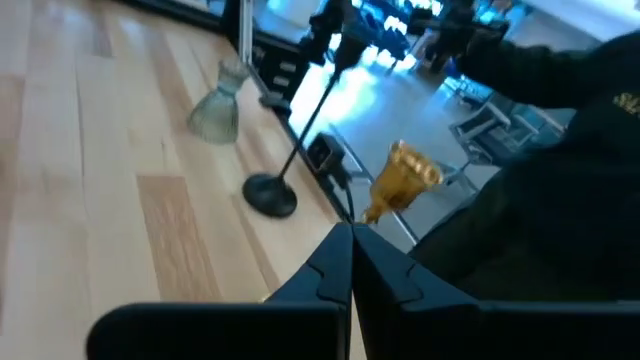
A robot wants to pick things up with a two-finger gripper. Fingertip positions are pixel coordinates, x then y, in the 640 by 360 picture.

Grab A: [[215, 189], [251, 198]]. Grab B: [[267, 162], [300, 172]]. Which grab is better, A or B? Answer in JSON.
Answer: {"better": "B", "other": "finger_hits_object"}

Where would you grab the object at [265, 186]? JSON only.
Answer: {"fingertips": [[266, 161], [300, 181]]}

